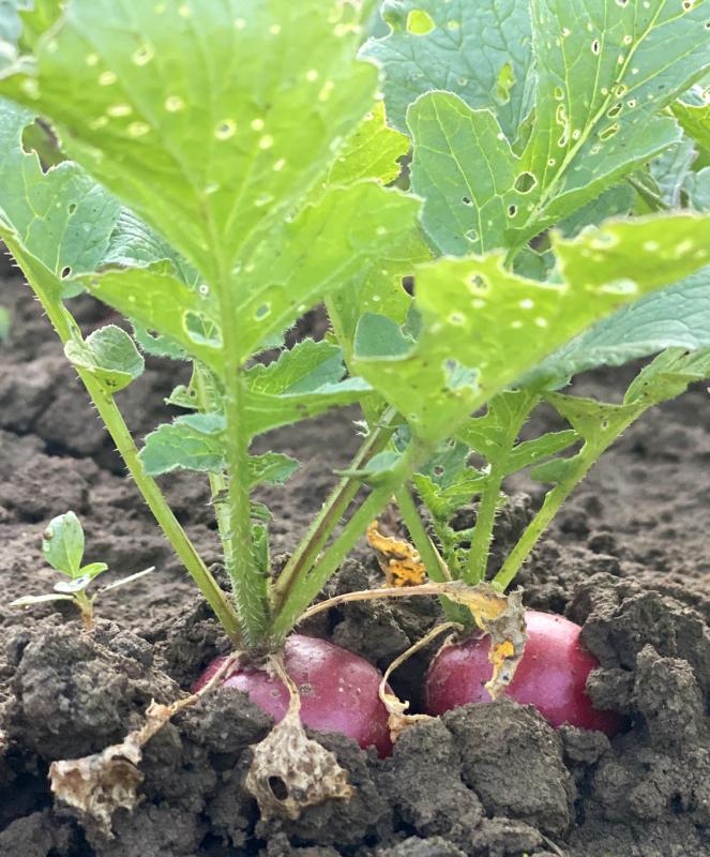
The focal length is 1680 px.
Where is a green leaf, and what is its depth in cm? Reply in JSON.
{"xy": [461, 174], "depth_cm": 30.6}
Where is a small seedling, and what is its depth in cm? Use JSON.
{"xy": [72, 568], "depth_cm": 31.8}
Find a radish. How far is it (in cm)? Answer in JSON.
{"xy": [319, 690], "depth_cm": 30.8}
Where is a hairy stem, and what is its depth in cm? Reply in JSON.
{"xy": [142, 479], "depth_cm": 31.5}
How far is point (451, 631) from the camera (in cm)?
33.3
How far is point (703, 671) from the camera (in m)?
0.32
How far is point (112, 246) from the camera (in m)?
0.32
